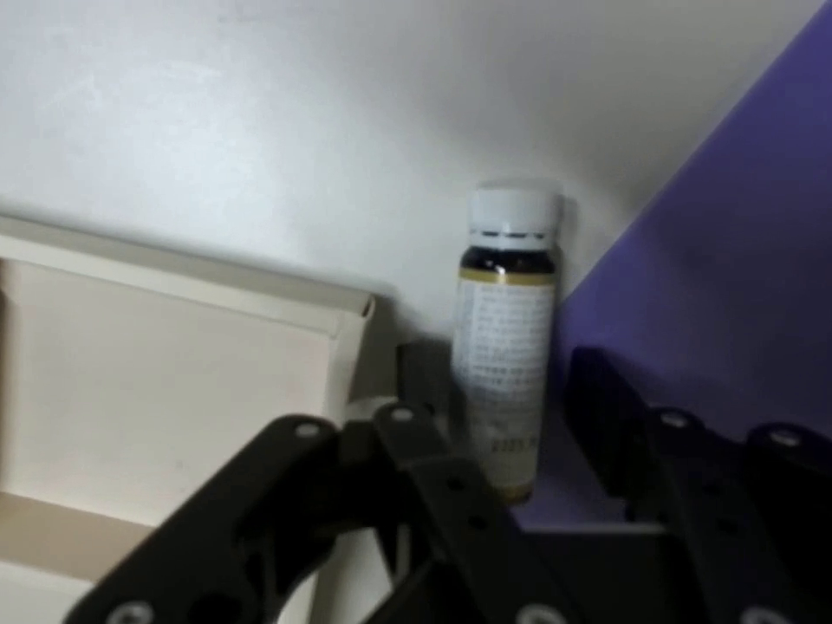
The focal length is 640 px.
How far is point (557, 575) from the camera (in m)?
0.08
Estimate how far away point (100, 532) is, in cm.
19.0
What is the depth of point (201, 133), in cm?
16.7
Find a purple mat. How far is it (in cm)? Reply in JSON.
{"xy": [781, 217], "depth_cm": 16.1}
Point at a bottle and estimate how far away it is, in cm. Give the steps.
Location: (503, 338)
Opposite edges: (452, 336), (548, 347)
Span in pixels = sqrt((548 - 452)^2 + (347 - 336)^2) = 97 px
True span: about 2.3 cm
Depth = focal length * true span / span in pixels = 640 * 2.3 / 97 = 15.2 cm
